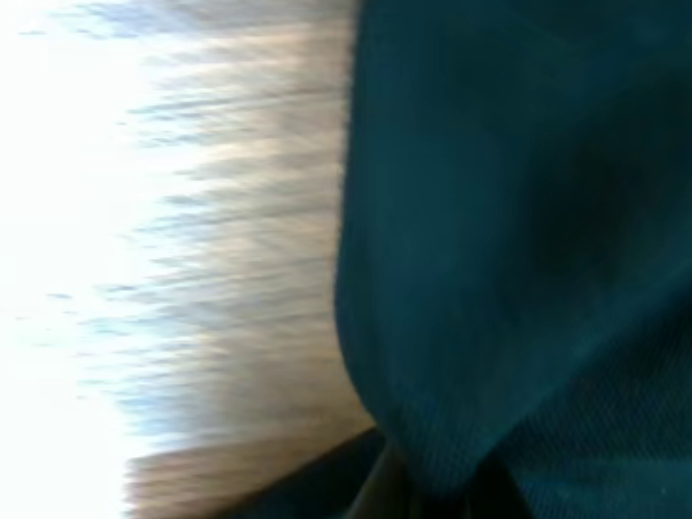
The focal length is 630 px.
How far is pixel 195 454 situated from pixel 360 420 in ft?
0.082

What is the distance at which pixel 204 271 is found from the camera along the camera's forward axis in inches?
3.62

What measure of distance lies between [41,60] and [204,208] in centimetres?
2.7

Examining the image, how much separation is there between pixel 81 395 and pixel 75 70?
4.5 cm

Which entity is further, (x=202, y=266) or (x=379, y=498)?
(x=202, y=266)

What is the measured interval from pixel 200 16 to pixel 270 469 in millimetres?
67

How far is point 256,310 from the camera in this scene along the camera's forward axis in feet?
0.308

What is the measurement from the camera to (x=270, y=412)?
0.099m

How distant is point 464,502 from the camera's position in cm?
6.9

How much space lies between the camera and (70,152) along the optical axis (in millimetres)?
87

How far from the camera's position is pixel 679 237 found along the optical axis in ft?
0.325

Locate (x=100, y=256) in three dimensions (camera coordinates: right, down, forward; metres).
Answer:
(-0.033, -0.001, 0.091)

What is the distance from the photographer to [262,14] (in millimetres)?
83

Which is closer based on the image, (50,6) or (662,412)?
(50,6)

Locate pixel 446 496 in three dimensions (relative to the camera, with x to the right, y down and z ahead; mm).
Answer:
(12, 28, 73)

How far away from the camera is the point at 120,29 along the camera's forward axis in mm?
83

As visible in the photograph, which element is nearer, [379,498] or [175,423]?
[379,498]

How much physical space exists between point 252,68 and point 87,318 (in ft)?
0.136

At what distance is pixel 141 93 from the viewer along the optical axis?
85 mm

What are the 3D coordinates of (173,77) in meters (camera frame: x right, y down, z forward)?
(-0.022, -0.024, 0.085)
